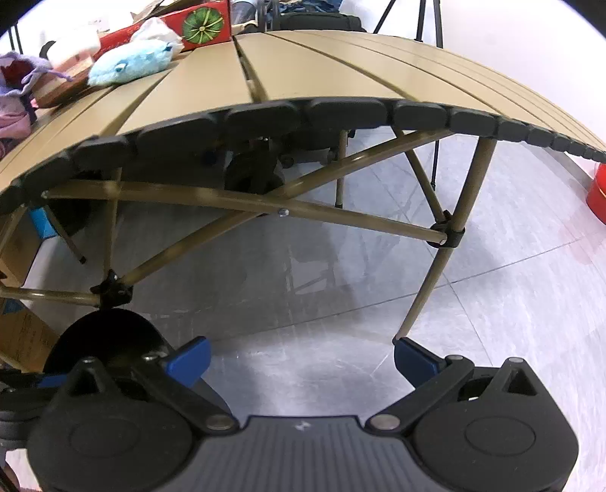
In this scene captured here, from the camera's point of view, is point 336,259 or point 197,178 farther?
point 197,178

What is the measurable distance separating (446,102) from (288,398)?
506 mm

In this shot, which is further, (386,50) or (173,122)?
(386,50)

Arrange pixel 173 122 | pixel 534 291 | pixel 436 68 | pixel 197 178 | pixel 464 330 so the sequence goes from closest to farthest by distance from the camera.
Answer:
1. pixel 173 122
2. pixel 436 68
3. pixel 464 330
4. pixel 534 291
5. pixel 197 178

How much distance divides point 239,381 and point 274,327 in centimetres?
13.3

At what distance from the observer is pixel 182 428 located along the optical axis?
5.1 cm

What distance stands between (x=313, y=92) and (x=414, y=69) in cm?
11.3

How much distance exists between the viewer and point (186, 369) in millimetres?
100

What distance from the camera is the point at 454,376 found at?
0.243 ft

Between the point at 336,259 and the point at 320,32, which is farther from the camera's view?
the point at 336,259

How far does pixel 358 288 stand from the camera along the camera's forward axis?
2.084 ft

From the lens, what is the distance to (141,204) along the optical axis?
0.851 m

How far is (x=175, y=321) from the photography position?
584 mm

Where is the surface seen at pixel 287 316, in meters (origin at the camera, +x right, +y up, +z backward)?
(-0.036, -0.092, -0.593)

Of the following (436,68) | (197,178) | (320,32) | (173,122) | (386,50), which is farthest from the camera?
(197,178)

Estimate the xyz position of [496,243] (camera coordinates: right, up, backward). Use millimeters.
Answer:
(597, 93, -726)

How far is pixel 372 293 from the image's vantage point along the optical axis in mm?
627

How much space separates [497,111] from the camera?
0.343 feet

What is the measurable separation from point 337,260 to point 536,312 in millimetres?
583

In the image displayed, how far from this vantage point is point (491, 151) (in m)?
0.212

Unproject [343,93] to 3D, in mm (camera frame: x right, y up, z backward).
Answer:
(14, 68, -90)

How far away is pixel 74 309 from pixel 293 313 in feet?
2.055

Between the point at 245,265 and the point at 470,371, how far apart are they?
0.638 m
